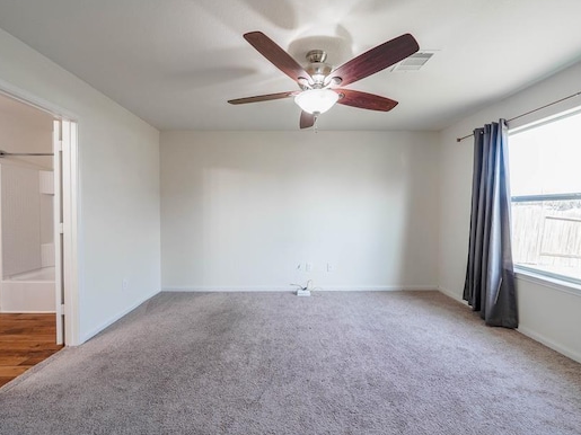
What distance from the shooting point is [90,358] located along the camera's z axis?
2.15 meters

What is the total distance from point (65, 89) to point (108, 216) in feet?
4.00

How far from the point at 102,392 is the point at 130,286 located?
1577 mm

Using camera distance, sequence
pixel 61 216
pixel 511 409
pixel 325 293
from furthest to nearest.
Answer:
pixel 325 293, pixel 61 216, pixel 511 409

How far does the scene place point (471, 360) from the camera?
2.23 metres

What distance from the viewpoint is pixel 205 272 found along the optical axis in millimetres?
3993

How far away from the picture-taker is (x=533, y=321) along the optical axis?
260cm

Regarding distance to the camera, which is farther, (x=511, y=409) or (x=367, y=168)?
(x=367, y=168)

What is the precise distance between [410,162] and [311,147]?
4.94 ft

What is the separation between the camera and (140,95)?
8.63ft

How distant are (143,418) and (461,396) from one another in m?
2.00

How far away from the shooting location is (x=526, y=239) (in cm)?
279

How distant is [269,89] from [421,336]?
2.80 m

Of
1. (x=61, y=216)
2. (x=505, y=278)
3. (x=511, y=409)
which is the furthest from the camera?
(x=505, y=278)

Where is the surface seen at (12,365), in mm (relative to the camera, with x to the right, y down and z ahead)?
(-2217, 1180, 2086)

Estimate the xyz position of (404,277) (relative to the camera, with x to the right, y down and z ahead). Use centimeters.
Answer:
(172, 91, 410)

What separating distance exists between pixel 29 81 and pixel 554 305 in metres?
4.59

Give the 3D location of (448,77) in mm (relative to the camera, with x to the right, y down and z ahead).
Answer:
(1383, -1239, 2336)

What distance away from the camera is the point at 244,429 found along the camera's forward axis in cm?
150

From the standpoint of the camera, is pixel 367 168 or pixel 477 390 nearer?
pixel 477 390

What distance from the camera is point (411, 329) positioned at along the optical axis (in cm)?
277

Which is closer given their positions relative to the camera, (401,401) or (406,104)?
(401,401)

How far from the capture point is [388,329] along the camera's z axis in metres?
2.77
